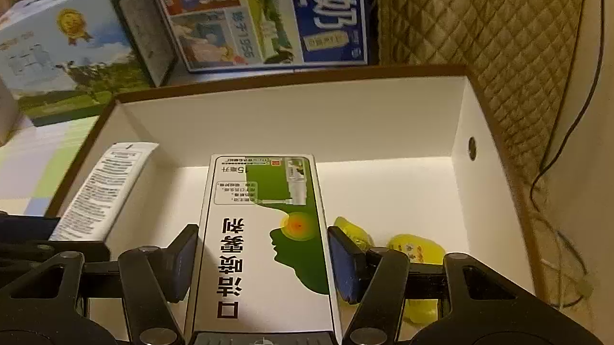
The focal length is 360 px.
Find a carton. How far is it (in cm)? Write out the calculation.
Location: (263, 238)
Edges: (203, 243), (325, 243)
Span in the image = 325 - 203 = 122 px
Actual span ≈ 4.5 cm
Distance = focal length * actual span / span in the image = 360 * 4.5 / 122 = 13.3 cm
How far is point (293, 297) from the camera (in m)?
0.11
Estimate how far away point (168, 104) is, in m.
0.34
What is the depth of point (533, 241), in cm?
15.7
